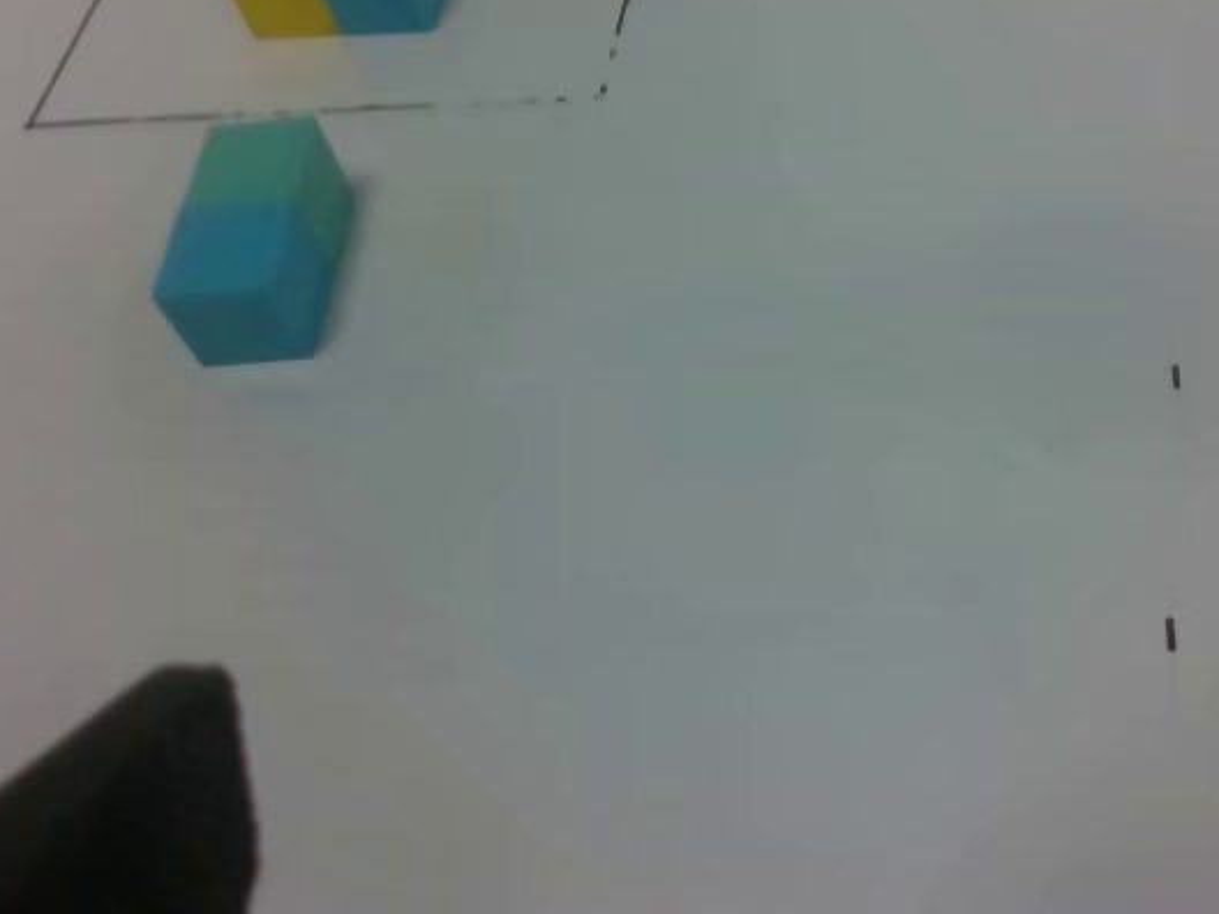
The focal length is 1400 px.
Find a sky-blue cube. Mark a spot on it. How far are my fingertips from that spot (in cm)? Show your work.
Where the fingertips would meet: at (717, 711), depth ~ 12.0 cm
Sky-blue cube: at (245, 280), depth ~ 46.6 cm
Forward = object depth - fingertip depth = 46.6 - 12.0 = 34.6 cm
Right of the fingertips ~ -14.8 cm
Down from the fingertips ~ -5.7 cm
Straight-line distance = sqrt(forward**2 + right**2 + down**2) = sqrt(34.6**2 + (-14.8)**2 + (-5.7)**2) = 38.1 cm
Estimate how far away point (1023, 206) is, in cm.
48.6
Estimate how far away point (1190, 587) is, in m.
0.392
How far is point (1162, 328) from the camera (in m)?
0.446
